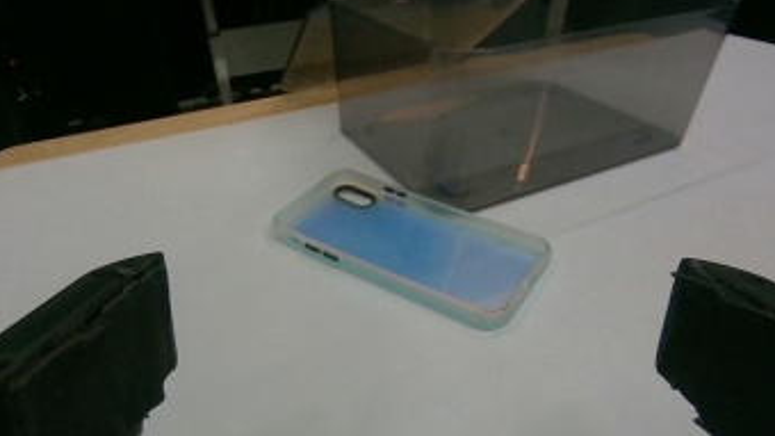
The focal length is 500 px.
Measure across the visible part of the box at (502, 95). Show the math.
True size ≈ 25.3 cm
Endpoints: (340, 95), (698, 95)
Size in pixels = 698 − 340 = 358 px
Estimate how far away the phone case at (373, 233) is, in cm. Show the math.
True size ≈ 14.9 cm
Endpoints: (289, 204), (528, 289)
Size in pixels = √((528 − 289)² + (289 − 204)²) = 254 px
Distance = focal length × true size ÷ size in pixels = 500 × 14.9 ÷ 254 = 29.3 cm
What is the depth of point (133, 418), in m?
0.075
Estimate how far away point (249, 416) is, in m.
0.196
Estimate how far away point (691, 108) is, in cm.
35.2
